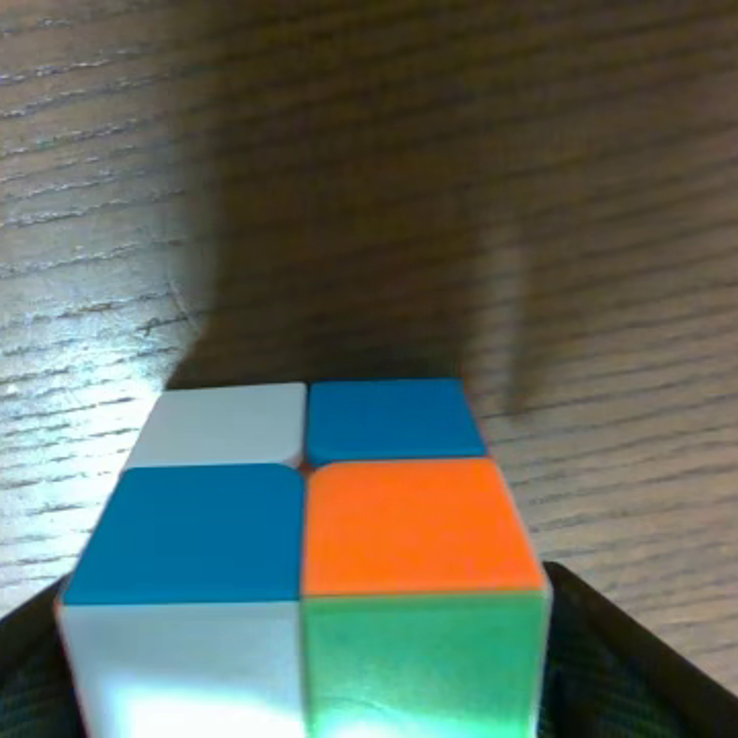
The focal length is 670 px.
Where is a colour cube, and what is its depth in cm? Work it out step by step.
Position in the image: (306, 595)
Endpoints: (80, 558), (538, 558)
Apparent size = 538 - 80 = 458 px
Physical size ≈ 4.8 cm
Distance = focal length * physical size / apparent size = 670 * 4.8 / 458 = 7.0 cm
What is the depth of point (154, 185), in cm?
9.8
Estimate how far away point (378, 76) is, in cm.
9.3
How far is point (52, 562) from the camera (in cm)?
12.6
